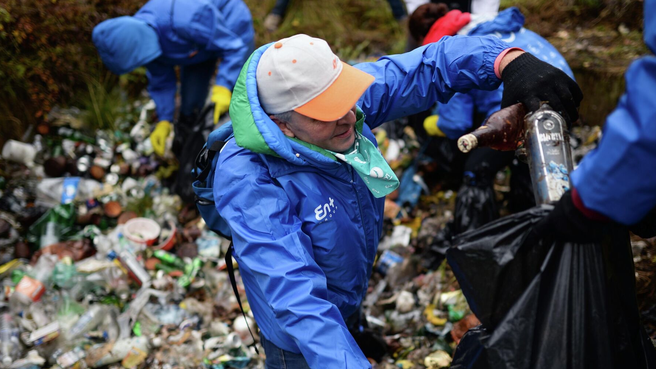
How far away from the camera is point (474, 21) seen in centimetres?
331

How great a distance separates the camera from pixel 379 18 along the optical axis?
6773mm

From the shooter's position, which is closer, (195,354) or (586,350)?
(586,350)

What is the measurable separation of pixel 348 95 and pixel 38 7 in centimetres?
442

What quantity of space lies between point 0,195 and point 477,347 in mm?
4273

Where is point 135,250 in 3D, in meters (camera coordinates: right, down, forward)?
(-1.47, 0.50, 4.01)

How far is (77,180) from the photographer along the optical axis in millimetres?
4584

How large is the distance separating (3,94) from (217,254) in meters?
2.66

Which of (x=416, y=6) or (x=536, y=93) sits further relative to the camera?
(x=416, y=6)

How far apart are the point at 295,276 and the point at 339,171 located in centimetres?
45

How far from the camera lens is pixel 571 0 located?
5967 mm

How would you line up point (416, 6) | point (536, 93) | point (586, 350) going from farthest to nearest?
1. point (416, 6)
2. point (536, 93)
3. point (586, 350)

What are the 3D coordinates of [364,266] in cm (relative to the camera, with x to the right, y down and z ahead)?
(15, 33, 210)

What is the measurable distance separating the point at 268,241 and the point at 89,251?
3017 millimetres

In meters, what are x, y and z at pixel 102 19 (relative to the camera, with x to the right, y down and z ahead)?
(-2.26, -1.65, 5.30)

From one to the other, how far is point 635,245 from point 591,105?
2122mm

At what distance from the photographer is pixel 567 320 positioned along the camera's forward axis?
144cm

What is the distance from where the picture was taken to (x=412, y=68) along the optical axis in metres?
2.06

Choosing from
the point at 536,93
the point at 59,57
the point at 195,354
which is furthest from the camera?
the point at 59,57

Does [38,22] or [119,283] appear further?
[38,22]

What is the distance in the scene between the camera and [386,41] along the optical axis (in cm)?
631

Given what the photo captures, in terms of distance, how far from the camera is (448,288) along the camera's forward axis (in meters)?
3.40

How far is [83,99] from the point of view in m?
5.35
